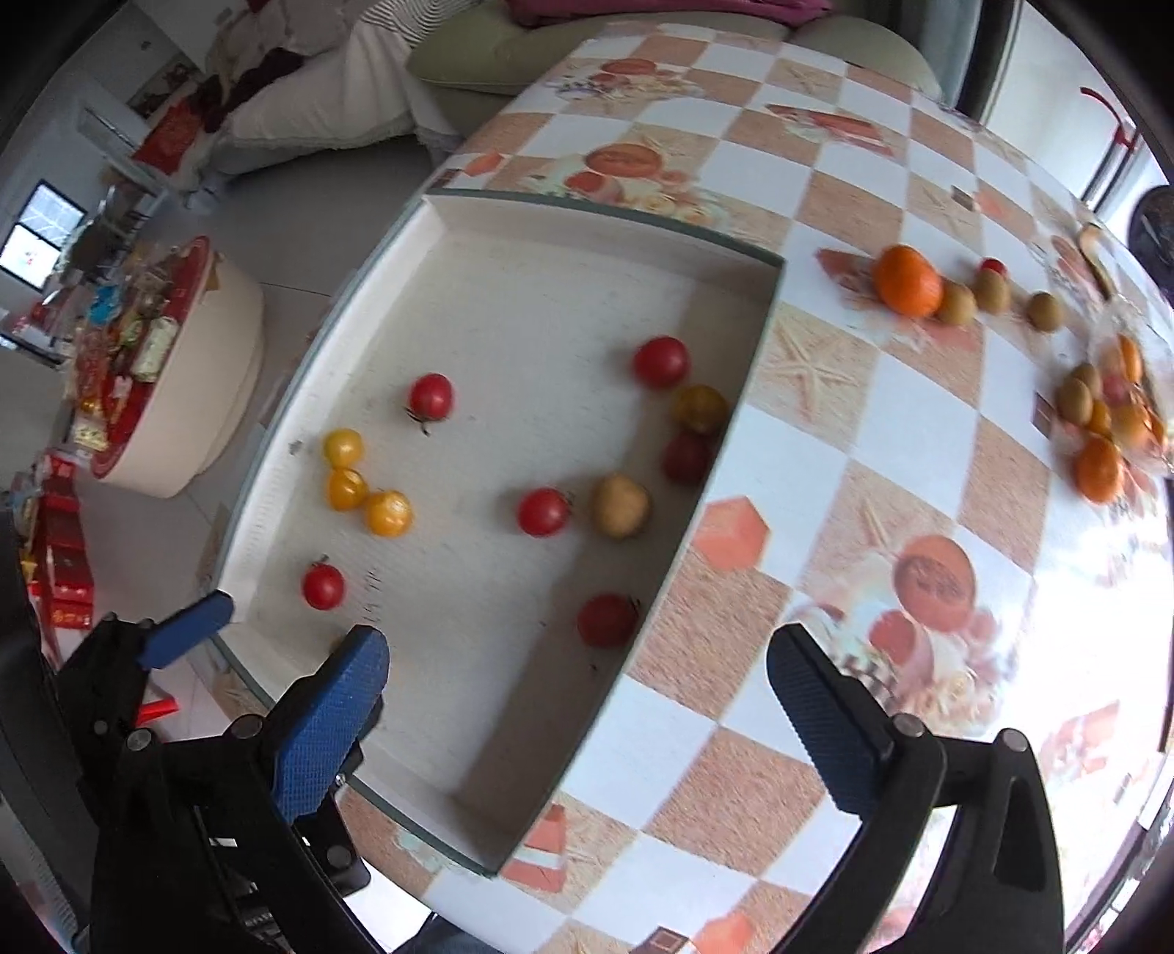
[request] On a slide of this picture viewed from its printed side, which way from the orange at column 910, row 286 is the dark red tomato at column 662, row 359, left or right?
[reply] left
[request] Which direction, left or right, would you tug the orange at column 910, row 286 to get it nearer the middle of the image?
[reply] left
